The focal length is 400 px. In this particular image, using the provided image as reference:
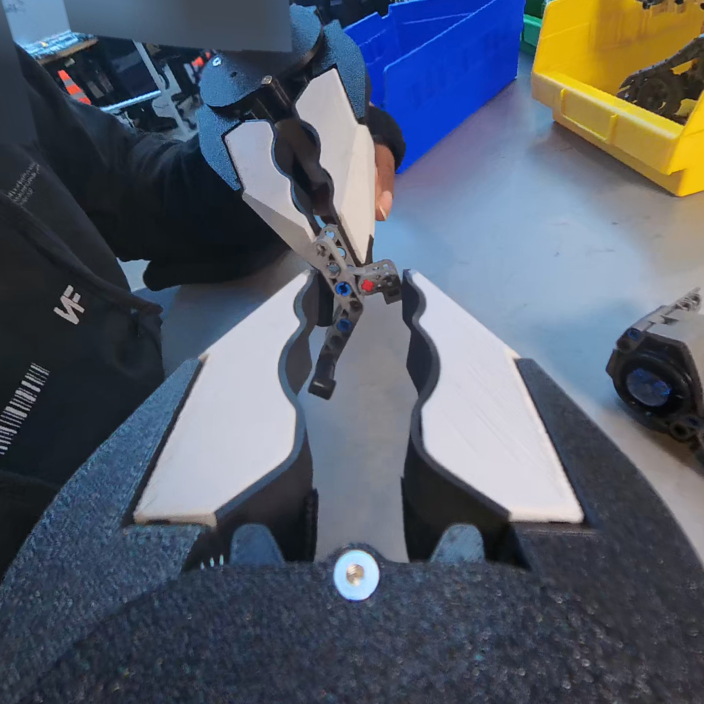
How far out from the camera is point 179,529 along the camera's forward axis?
0.064 metres

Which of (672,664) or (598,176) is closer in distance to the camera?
(672,664)

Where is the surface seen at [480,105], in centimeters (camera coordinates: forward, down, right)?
(46.4, -30.3, 15.7)

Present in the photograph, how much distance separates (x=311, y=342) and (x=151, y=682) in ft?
0.788

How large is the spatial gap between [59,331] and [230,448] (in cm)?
21.5

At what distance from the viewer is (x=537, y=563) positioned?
0.059 metres

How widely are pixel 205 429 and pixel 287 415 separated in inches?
0.61

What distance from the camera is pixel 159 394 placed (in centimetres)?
8.6

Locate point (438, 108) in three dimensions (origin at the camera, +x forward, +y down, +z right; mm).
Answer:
(407, -262, 92)

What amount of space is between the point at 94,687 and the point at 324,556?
6.12 inches

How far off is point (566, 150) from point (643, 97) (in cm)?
7.0

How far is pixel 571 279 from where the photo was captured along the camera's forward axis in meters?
0.253

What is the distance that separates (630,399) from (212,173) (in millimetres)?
327

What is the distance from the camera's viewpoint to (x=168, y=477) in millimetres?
70

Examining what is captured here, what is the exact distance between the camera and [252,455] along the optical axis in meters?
0.074

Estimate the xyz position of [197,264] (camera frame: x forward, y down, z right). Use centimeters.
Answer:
(37.5, -8.4, -14.5)

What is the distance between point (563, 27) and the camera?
343 millimetres

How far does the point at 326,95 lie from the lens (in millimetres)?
178

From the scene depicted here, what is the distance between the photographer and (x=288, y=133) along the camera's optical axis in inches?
8.08
